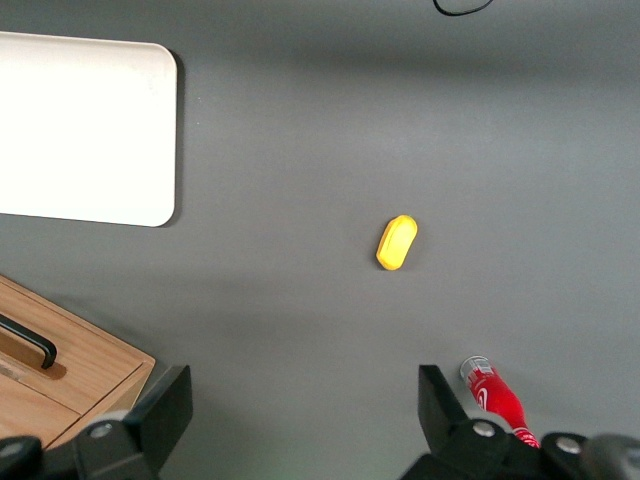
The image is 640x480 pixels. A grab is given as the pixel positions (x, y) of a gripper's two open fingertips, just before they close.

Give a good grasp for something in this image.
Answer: [[376, 232], [411, 248]]

